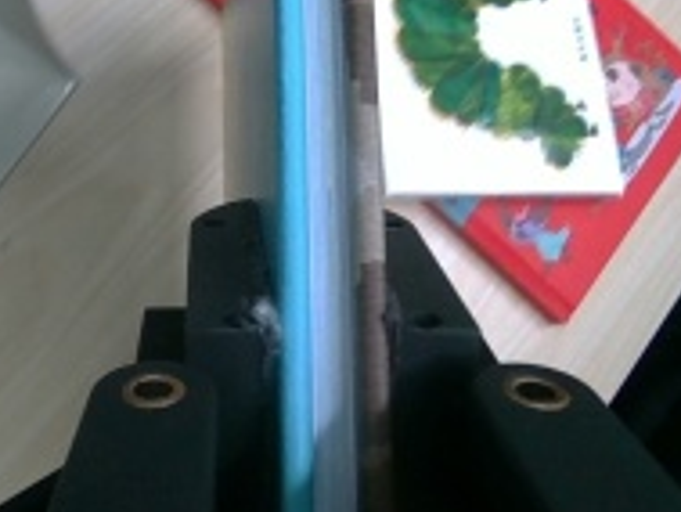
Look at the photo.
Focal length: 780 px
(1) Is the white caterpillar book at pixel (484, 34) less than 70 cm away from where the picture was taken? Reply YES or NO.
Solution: YES
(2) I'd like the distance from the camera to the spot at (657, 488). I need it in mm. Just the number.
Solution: 64
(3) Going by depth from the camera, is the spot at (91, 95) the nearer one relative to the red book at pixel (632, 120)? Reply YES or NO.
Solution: YES
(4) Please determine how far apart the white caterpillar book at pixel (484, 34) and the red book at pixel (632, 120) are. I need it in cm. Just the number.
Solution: 10.0
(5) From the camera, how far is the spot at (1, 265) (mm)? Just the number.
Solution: 316
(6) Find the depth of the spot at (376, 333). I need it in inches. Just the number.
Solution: 3.1
